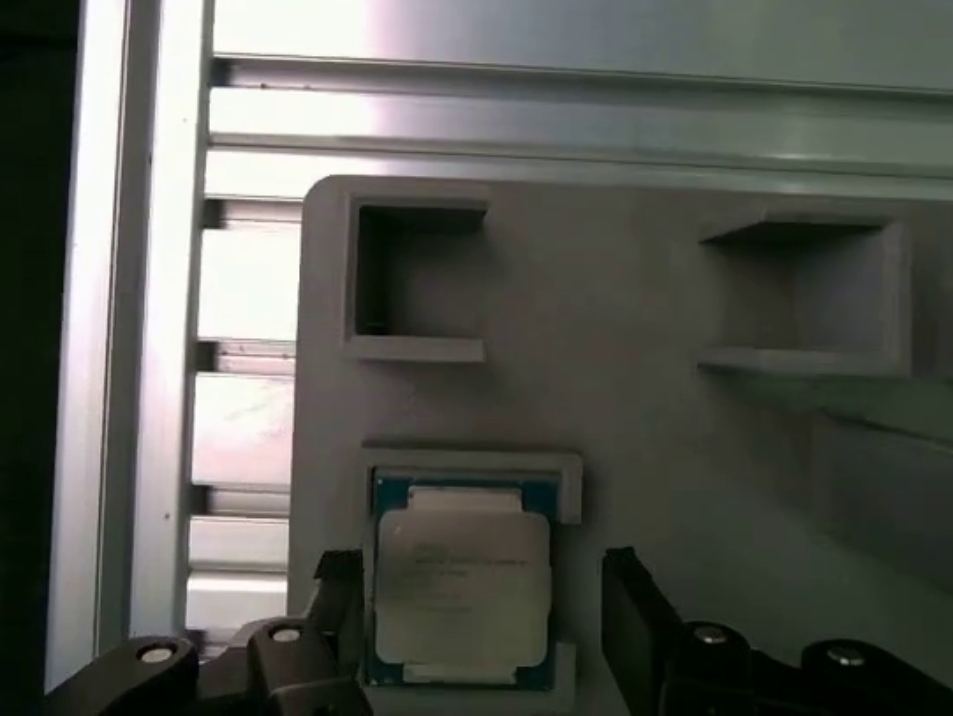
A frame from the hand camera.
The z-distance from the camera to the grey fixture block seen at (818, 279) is 178mm.
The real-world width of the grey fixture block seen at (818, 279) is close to 46mm.
